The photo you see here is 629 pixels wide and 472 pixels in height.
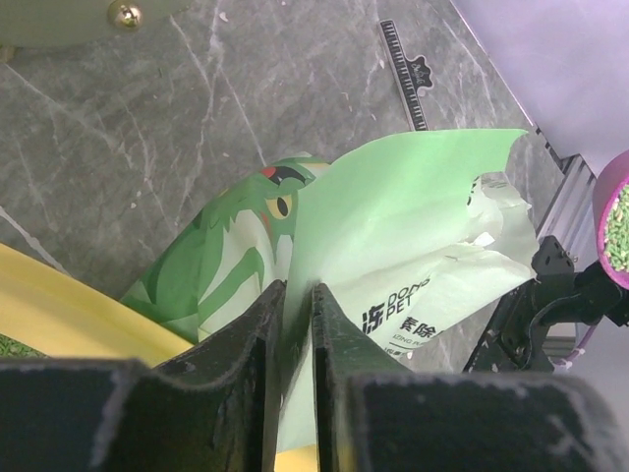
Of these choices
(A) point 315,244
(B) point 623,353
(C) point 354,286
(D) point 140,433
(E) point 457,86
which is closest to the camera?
(D) point 140,433

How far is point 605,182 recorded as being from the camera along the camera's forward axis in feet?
0.713

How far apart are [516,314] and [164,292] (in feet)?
1.443

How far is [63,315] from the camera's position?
18.5 centimetres

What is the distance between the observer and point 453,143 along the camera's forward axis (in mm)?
167

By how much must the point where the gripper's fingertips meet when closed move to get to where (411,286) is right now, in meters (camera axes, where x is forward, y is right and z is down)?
(0.035, 0.047, 0.004)

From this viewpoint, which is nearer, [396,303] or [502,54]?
[396,303]

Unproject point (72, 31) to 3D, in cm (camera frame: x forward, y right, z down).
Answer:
(29.8, -17.1, -14.4)

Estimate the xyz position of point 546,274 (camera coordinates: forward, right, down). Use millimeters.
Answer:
(550, 305, 51)

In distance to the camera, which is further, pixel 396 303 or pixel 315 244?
pixel 396 303

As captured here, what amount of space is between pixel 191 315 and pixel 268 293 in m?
0.154

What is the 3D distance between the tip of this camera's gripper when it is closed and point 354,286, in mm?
24

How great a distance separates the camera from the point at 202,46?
394mm

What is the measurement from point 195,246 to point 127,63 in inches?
7.41

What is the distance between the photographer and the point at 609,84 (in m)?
0.604

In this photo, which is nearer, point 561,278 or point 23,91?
point 23,91

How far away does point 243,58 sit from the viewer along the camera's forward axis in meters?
0.414

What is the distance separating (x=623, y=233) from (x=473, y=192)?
0.094 metres

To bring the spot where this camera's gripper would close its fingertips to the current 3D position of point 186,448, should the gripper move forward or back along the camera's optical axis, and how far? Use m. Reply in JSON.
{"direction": "back", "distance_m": 0.100}

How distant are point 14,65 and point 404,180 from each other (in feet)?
1.044

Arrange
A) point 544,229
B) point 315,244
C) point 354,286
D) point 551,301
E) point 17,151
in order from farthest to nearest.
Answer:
1. point 544,229
2. point 551,301
3. point 17,151
4. point 354,286
5. point 315,244

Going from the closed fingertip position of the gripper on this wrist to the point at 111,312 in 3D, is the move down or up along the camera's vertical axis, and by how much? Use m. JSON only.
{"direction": "down", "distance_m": 0.024}

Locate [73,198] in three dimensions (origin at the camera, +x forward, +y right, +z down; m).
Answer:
(0.317, -0.181, -0.028)

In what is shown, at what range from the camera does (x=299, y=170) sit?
0.299 m

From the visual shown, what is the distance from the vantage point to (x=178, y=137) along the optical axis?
0.367 m

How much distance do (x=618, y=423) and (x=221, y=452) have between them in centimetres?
76.9

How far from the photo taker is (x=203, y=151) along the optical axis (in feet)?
1.233
